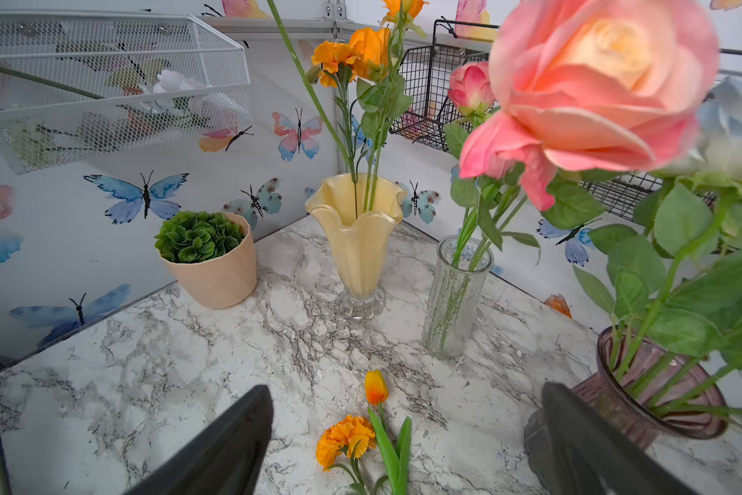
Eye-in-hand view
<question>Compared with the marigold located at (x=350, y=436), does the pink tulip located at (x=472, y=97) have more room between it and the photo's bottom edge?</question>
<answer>Yes.</answer>
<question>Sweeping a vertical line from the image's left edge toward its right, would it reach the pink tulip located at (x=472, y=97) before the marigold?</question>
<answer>No.</answer>
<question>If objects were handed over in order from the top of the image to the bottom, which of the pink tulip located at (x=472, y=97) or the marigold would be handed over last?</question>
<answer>The marigold.</answer>
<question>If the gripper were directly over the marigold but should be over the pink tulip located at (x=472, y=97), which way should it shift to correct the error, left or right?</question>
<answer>Right.</answer>
